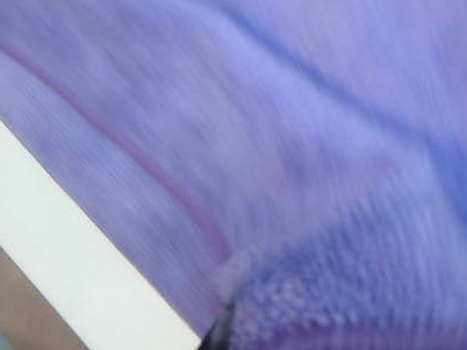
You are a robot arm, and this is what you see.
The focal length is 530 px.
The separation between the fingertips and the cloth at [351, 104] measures 0.067 meters.
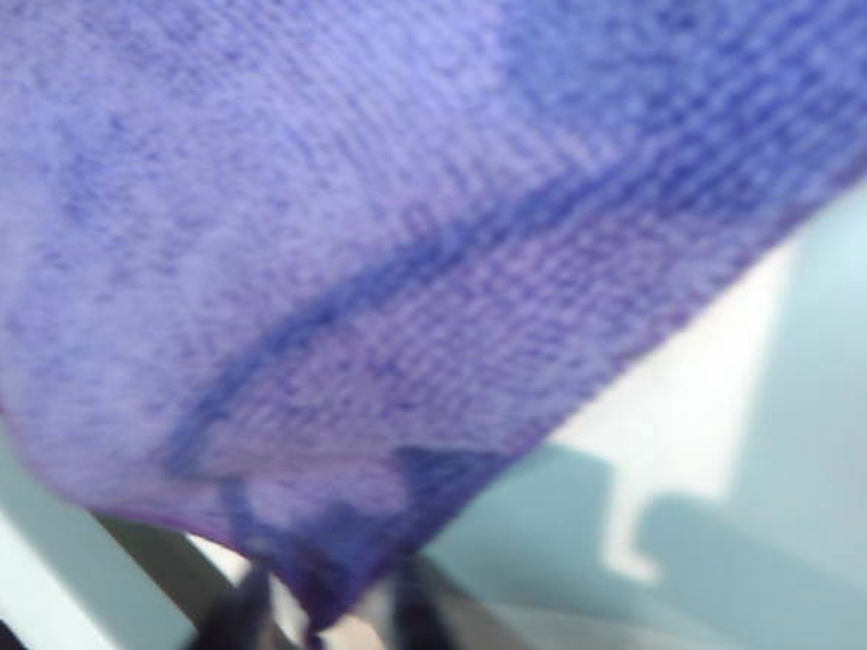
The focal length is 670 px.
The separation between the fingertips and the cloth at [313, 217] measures 0.048 meters.
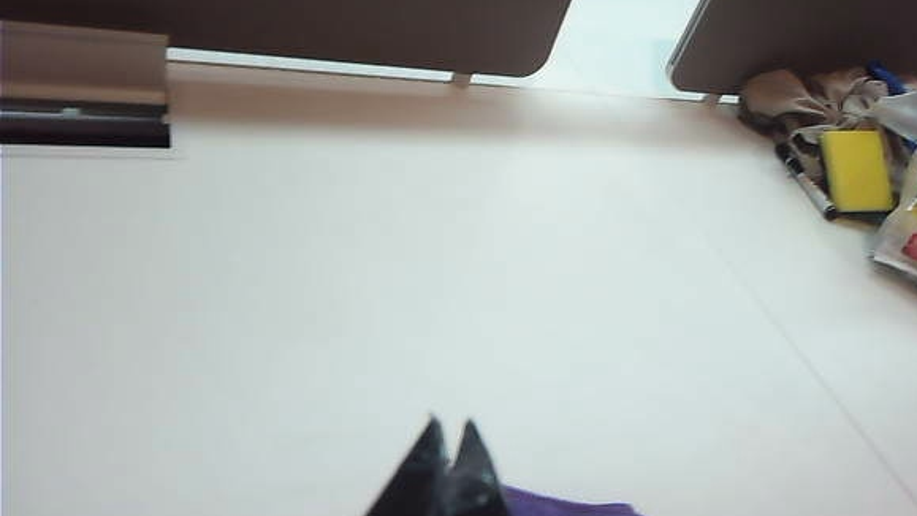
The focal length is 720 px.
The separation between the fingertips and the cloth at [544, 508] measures 0.399 meters.
